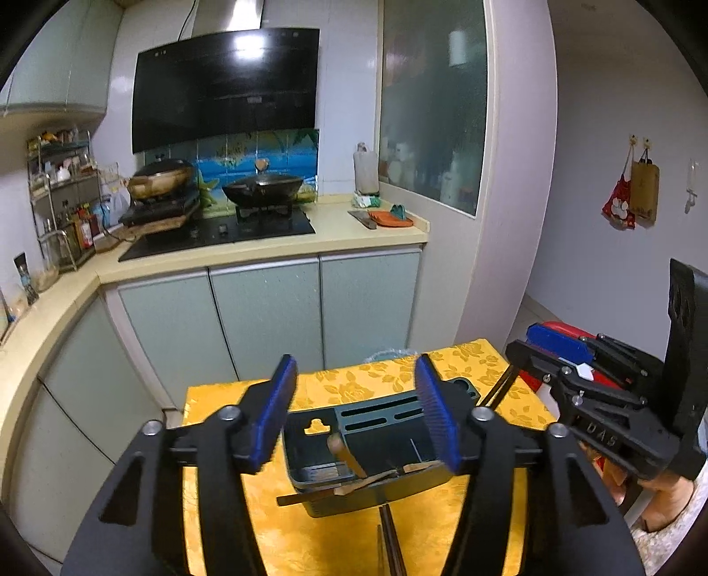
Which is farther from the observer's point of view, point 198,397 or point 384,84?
point 384,84

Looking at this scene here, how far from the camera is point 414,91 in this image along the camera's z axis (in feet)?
2.75

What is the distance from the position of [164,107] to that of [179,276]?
77.1 cm

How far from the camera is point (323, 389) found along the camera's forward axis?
0.47m

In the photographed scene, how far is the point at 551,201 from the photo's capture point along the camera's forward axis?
1.61 m

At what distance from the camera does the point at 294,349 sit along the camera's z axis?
3.393 ft

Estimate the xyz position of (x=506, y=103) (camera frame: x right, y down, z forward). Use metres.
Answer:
(0.407, -0.506, 0.505)

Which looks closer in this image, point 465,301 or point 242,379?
point 465,301

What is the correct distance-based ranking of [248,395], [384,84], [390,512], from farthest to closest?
[384,84], [390,512], [248,395]

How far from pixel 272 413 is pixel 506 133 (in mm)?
796

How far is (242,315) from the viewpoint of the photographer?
0.89 m

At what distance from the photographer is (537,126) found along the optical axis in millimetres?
561

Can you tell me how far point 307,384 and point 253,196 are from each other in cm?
67.5

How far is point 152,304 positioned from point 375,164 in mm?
1130

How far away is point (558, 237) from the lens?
162.6 cm

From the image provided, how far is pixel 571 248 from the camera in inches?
59.94

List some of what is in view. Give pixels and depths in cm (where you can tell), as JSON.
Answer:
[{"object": "brown chopstick", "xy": [343, 452]}, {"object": "yellow tablecloth", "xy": [336, 381], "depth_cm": 49.1}, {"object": "dark green utensil holder", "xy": [372, 448], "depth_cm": 25.9}]

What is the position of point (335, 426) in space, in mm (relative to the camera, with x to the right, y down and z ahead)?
(-18, 135, 256)
